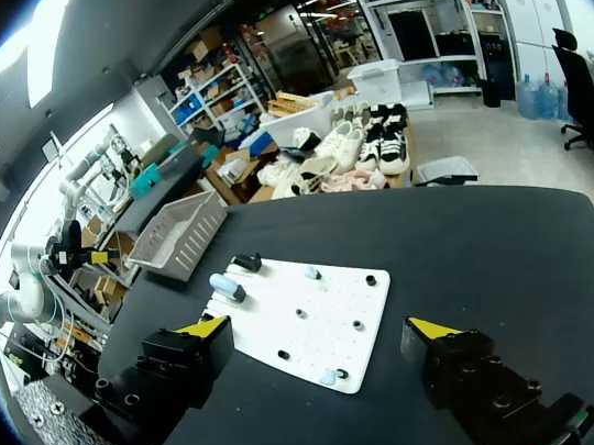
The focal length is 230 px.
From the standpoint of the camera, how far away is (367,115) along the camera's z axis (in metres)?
1.09

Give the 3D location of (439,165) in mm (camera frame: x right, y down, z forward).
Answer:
(990, -421, 1380)

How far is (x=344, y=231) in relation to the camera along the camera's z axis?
372 mm

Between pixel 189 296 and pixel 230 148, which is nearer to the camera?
pixel 189 296

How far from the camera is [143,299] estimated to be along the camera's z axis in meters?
0.55

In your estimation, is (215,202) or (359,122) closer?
(215,202)

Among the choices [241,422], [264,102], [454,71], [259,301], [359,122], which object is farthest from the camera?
[264,102]

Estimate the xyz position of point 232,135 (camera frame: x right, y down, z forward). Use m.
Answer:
(-1.068, -1.422, 3.518)

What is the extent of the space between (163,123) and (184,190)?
150.59 inches

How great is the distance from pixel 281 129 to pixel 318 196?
889mm

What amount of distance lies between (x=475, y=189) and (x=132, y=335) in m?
0.84

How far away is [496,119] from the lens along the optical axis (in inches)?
59.45

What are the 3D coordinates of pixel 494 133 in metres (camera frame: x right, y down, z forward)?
(1.735, -0.848, 1.405)

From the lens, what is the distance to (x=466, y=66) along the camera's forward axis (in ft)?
5.60

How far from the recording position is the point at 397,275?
0.27m

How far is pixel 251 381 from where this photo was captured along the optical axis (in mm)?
257

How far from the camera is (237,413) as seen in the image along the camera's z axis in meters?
0.23

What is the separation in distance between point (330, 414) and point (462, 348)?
21.5 cm

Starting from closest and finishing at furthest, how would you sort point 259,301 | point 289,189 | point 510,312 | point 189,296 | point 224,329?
point 224,329 < point 510,312 < point 259,301 < point 189,296 < point 289,189

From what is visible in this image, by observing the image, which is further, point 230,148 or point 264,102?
point 264,102

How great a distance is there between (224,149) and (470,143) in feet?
9.60

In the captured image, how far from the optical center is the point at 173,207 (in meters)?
0.72

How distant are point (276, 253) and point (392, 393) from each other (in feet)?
0.97
